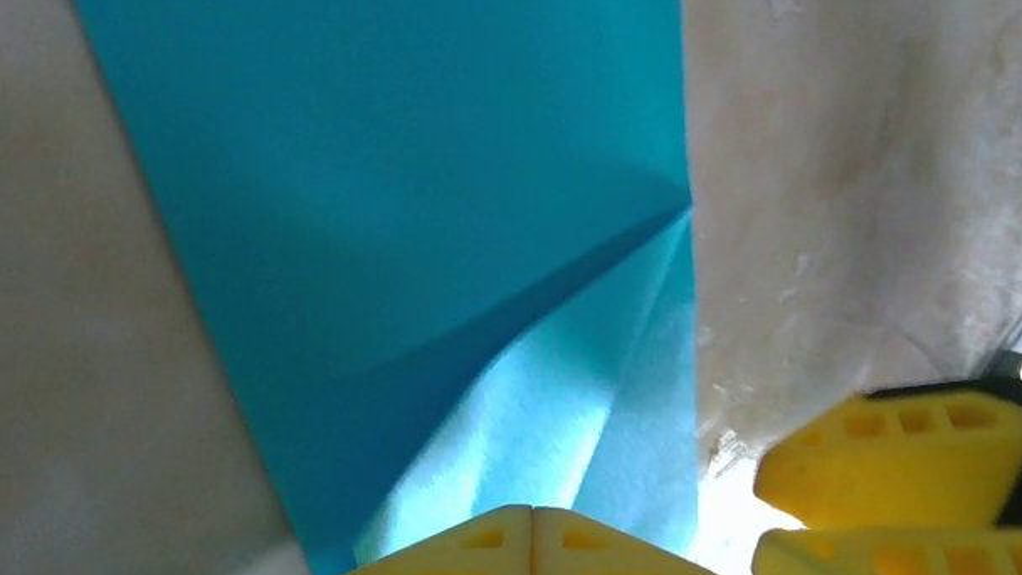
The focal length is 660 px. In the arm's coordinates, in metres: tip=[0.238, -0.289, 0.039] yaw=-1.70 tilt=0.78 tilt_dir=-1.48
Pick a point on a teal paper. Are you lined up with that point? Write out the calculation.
Teal paper: at (400, 101)
Spot straight below the gripper: (426, 469)
Gap right in the image ~ -0.003 m
Gap up in the image ~ 0.059 m
Image right, in the arm's axes = (cos(yaw), sin(yaw)) = (cos(-1.70), sin(-1.70)) = (-0.129, -0.992)
Image up, in the arm's axes = (-sin(yaw), cos(yaw)) = (0.992, -0.129)
Move = gap right * image right + gap up * image up = -0.003 * (-0.129, -0.992) + 0.059 * (0.992, -0.129) = (0.059, -0.005) m
New position = tip + move = (0.238, -0.289) + (0.059, -0.005) = (0.297, -0.294) m
Length of the move = sqrt(0.059**2 + (-0.005)**2) = 0.059 m
Lined up (within 0.02 m)? 0.059 >= 0.02, so no
